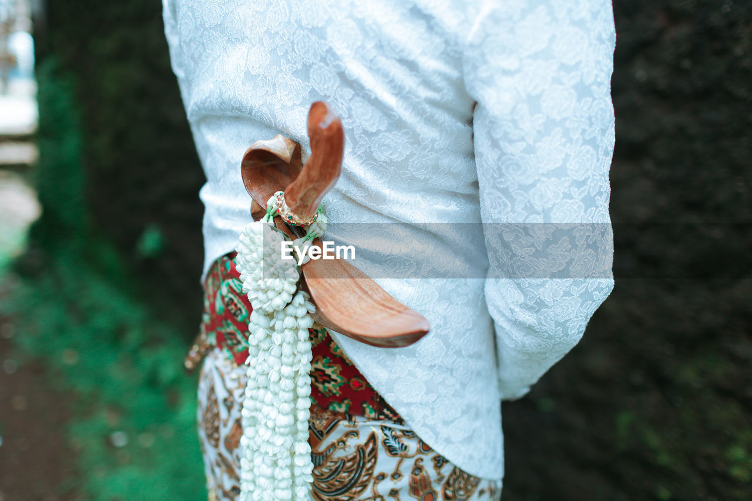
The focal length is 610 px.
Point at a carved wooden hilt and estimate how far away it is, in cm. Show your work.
Position in the image: (304, 198)
Opposite edges: (279, 137), (385, 347)
Apparent size = sqrt((385 - 279)**2 + (347 - 137)**2) = 235 px
Physical size ~ 23.0 cm
Depth = focal length * physical size / apparent size = 610 * 23.0 / 235 = 59.7 cm
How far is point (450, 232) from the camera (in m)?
0.692
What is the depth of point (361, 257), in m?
0.684
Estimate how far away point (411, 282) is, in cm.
69.2
